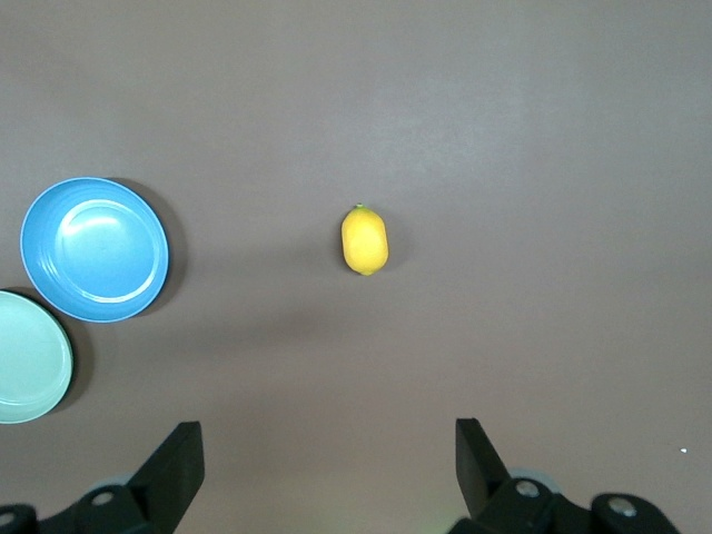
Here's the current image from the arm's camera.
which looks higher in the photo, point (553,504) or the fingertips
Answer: The fingertips.
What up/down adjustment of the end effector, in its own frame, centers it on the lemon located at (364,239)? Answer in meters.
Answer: 0.052 meters up.
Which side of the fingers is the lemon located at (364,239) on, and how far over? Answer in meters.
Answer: 0.022 meters right.
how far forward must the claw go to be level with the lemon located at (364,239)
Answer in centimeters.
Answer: Approximately 38.0 centimeters.
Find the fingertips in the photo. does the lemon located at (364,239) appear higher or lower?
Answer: Higher.
